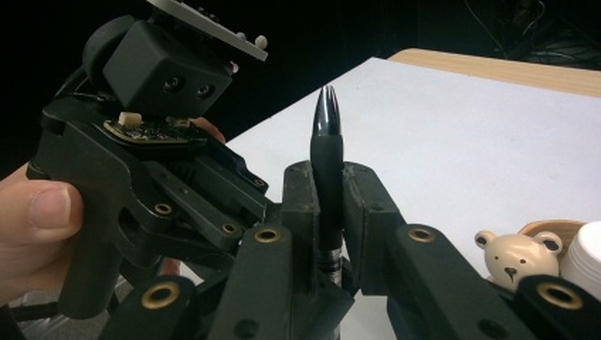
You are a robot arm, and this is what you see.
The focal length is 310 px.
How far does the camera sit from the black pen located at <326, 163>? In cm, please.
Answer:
8.6 cm
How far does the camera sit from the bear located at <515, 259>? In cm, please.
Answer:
13.4 cm
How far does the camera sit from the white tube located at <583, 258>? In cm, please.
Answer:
12.3 cm
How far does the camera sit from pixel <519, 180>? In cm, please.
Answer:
28.6 cm
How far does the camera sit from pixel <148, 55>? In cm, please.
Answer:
11.3 cm
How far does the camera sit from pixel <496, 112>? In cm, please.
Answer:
36.8 cm
